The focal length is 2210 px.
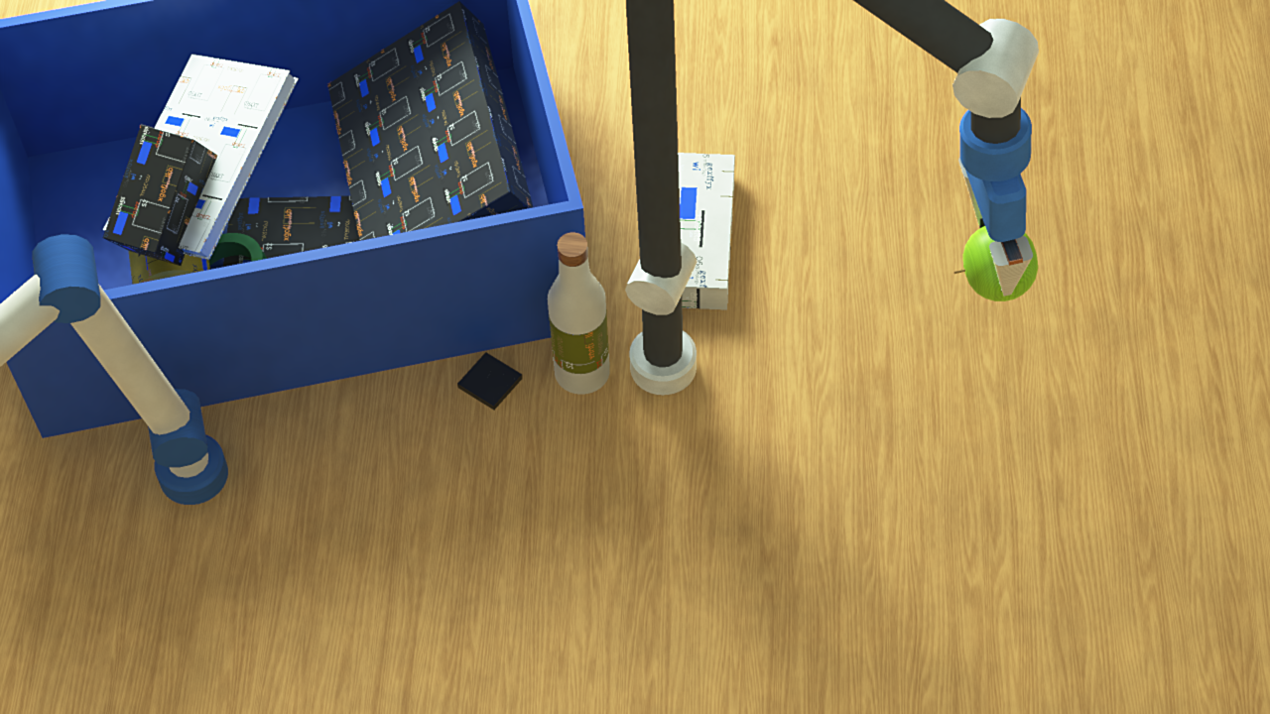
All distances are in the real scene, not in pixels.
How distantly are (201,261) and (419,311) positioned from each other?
0.807 feet

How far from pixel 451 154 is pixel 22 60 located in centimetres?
48.9

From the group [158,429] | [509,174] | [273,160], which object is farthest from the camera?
[273,160]

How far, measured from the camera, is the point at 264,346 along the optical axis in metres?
2.313

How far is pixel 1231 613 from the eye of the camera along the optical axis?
221.7cm

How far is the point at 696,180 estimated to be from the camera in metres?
2.480

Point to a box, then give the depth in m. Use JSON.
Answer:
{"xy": [159, 193], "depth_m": 2.268}

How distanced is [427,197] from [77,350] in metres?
0.407

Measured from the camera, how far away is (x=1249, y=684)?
2174 millimetres

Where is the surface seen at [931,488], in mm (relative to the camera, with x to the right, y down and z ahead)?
(308, 137, 2303)

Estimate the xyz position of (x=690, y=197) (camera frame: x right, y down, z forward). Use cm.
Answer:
(6.1, -17.8, 246.7)

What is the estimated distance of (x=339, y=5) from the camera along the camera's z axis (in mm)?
2478

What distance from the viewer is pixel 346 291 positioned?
2.265 metres

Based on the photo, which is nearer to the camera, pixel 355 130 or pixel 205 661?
pixel 205 661

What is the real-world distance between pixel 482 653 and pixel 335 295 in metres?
0.395

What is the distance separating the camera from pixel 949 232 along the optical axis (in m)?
2.484

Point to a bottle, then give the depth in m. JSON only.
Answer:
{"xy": [577, 320], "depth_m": 2.261}

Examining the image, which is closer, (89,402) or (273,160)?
(89,402)

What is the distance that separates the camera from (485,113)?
7.896 ft
